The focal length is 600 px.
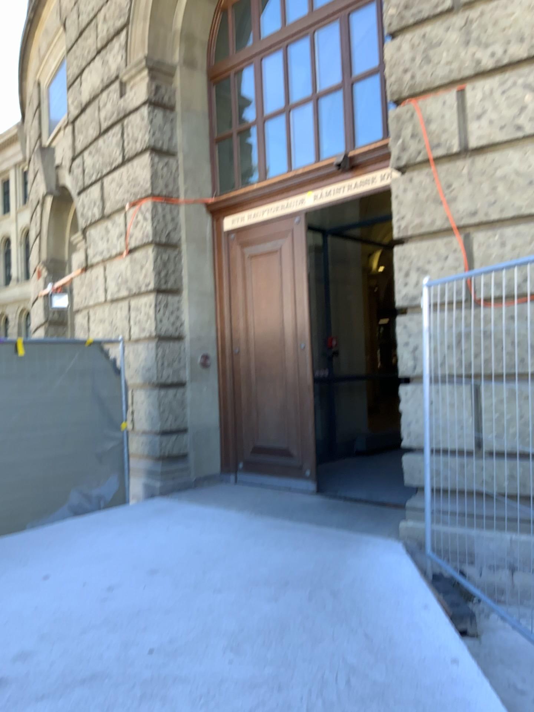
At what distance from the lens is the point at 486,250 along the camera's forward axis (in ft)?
13.0

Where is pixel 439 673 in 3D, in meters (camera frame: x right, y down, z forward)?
(0.75, 1.40, 2.63)

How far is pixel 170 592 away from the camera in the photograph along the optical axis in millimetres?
3672

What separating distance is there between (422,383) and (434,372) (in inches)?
4.1

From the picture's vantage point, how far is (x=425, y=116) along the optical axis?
424cm

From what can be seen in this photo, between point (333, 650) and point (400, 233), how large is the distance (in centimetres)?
281

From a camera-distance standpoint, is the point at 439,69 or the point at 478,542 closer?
the point at 478,542

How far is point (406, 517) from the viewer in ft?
14.6

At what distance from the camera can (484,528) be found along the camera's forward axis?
12.8ft

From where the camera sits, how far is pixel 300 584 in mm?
3672

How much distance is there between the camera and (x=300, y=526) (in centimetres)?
483

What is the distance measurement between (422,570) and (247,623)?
53.0 inches

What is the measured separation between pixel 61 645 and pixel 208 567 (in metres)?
1.18

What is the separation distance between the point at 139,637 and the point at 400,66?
4081 millimetres

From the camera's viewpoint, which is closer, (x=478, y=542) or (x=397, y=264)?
(x=478, y=542)

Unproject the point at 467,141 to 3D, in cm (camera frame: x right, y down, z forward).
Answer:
(135, -143, 405)

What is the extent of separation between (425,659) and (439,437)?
5.75 ft

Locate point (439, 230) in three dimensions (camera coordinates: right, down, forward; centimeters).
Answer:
(119, -86, 417)

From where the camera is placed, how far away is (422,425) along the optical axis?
4070 mm

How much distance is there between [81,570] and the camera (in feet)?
13.5
